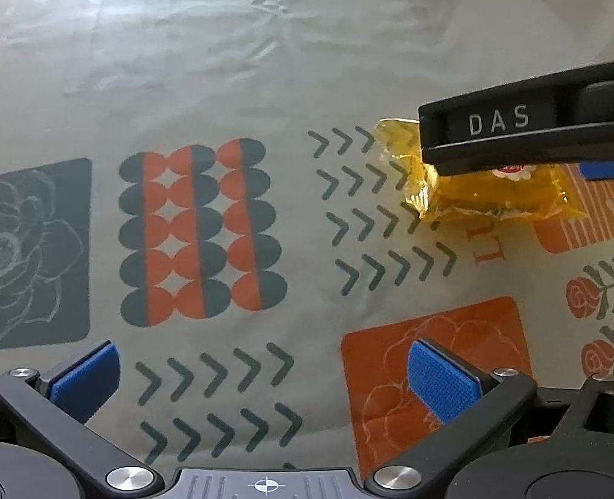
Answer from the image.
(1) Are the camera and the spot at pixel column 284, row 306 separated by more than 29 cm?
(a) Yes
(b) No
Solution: b
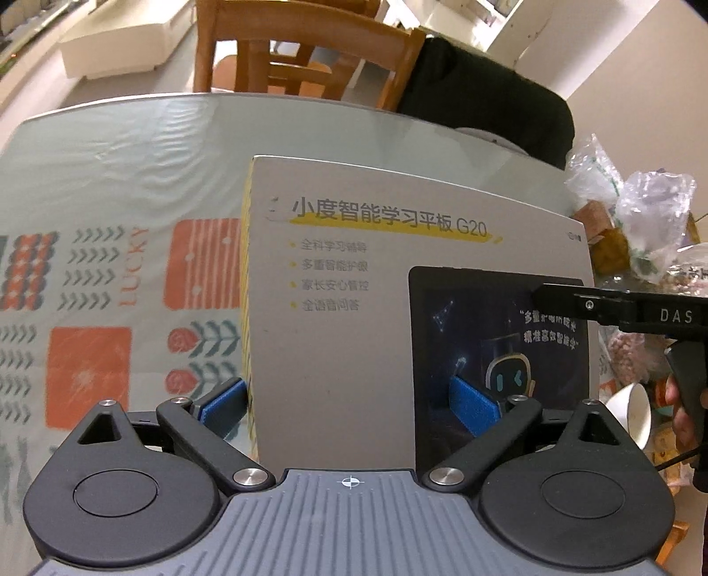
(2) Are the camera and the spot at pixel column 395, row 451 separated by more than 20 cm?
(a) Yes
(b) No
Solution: b
